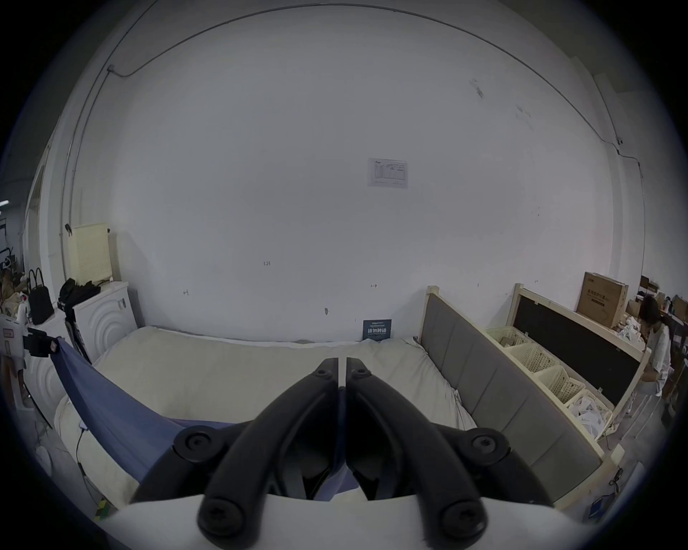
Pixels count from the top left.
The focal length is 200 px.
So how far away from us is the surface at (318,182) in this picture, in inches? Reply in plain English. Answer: In this image, the depth of the surface at (318,182) is roughly 39.3 inches.
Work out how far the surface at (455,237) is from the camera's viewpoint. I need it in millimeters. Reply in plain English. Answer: The depth of the surface at (455,237) is 1092 millimeters.
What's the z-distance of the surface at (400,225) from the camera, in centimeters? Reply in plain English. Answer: The depth of the surface at (400,225) is 106.6 centimeters.
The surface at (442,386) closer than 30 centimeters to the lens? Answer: Nope
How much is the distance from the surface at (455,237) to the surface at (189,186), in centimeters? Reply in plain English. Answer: The distance from the surface at (455,237) to the surface at (189,186) is 166.5 centimeters.
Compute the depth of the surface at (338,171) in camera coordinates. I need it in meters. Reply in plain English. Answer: Along the camera's viewing axis, the surface at (338,171) is 0.987 meters out.
